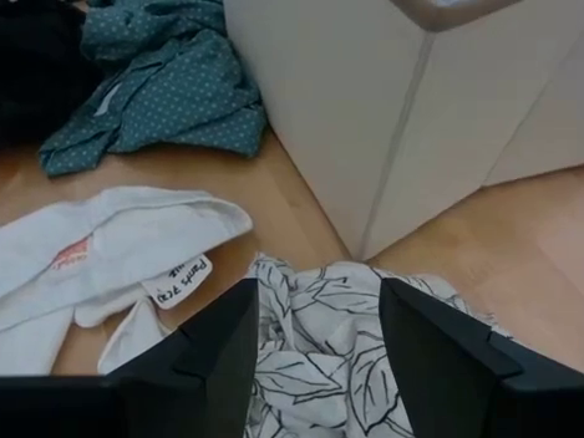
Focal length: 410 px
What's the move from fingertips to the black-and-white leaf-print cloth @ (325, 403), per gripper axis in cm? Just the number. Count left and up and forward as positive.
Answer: (-1.5, -11.9, +8.2)
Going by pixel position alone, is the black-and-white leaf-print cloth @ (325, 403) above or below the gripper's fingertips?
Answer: below
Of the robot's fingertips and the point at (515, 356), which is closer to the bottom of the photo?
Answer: the point at (515, 356)
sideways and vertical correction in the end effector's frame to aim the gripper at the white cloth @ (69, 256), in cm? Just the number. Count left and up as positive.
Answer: (+17.7, -7.9)
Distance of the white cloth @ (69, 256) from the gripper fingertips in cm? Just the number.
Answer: 27.2
